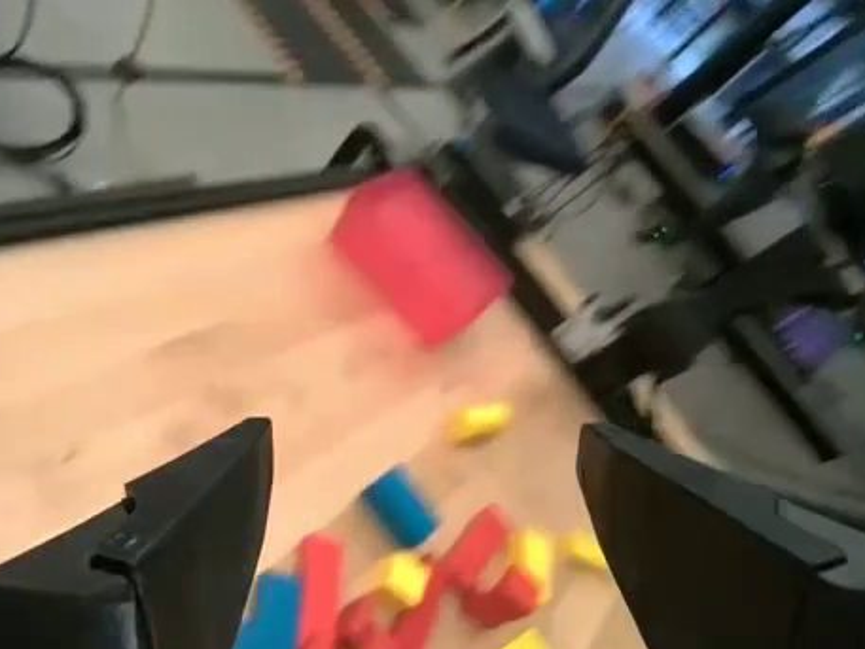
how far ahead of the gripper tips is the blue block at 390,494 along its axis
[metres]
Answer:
0.326
